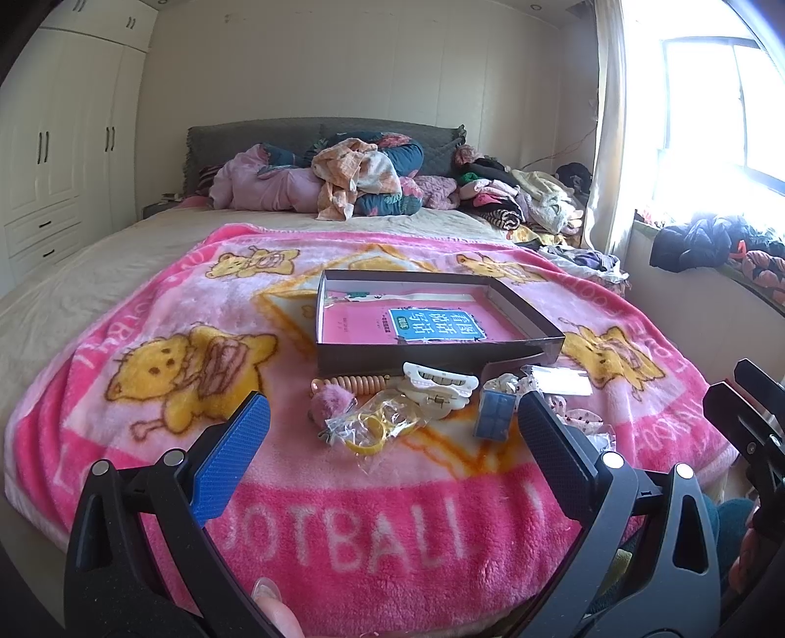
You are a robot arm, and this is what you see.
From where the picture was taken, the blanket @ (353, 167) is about 48.3 inches away.
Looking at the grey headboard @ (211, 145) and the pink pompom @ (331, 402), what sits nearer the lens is the pink pompom.
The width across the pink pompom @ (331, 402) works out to 1.0 inches.
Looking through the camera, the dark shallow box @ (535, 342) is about 12.7 inches away.
